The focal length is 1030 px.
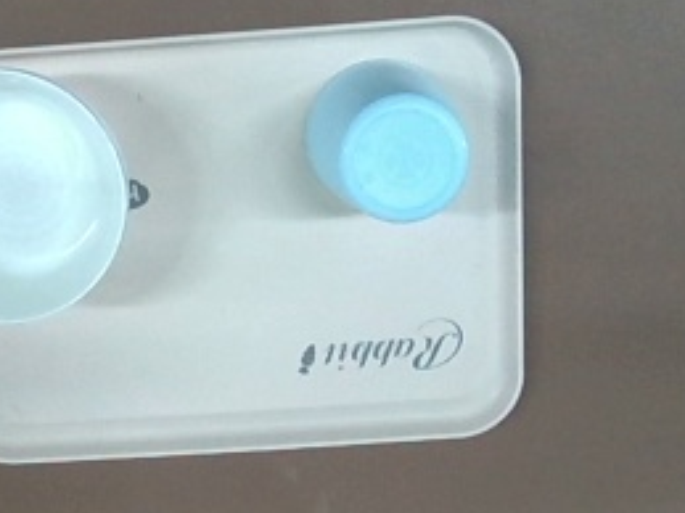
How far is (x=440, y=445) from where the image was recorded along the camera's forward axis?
570mm

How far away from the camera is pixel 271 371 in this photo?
54.8 centimetres

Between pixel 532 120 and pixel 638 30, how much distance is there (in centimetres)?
6.7

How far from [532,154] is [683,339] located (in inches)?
5.15

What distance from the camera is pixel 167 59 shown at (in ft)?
1.656

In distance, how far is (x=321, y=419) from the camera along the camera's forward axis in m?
0.557

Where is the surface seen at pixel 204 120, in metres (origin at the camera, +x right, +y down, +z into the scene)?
(-0.070, -0.069, 0.514)

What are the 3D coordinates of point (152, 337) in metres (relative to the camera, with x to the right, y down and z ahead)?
(-0.101, 0.043, 0.537)

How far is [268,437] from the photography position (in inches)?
21.90

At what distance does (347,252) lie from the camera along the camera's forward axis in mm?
538

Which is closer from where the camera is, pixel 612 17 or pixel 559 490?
pixel 612 17

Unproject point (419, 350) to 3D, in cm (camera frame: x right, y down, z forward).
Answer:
(3.9, 4.9, 55.5)

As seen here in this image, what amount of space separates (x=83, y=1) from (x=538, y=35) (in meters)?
0.227

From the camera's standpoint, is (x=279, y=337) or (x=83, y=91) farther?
(x=279, y=337)

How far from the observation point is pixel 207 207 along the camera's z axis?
0.525m

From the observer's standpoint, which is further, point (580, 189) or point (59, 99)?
point (580, 189)

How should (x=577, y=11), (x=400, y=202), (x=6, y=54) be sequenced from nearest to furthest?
(x=400, y=202) → (x=6, y=54) → (x=577, y=11)

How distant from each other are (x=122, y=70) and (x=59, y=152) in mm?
53

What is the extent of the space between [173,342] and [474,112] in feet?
0.641

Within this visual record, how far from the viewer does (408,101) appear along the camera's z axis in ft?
1.424

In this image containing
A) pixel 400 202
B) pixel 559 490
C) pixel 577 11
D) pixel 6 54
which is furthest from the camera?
pixel 559 490

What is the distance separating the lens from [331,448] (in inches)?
22.22

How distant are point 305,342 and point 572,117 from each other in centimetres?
17.8
